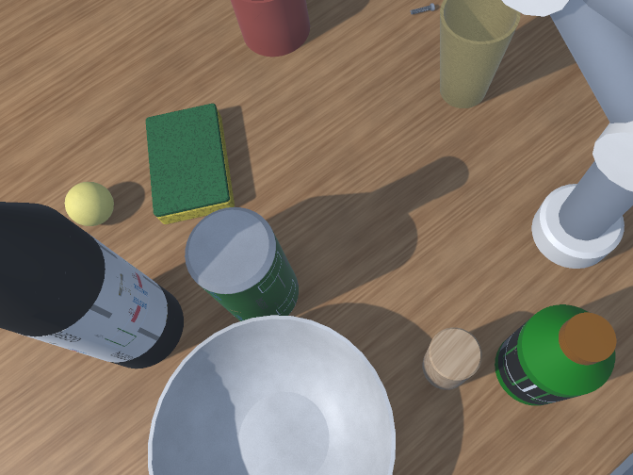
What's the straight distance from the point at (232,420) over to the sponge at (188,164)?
They're about 24.1cm apart.

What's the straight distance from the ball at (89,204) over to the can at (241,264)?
They're about 21.0cm apart.

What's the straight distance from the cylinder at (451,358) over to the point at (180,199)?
They're about 28.8cm apart.

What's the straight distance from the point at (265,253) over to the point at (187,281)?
They're about 15.8cm apart.

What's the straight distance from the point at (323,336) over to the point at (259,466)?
They're about 12.0cm apart.

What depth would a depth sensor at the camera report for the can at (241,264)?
About 38.0cm.

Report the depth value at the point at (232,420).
That's 45.5cm.

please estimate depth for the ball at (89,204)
Close to 50.9cm.

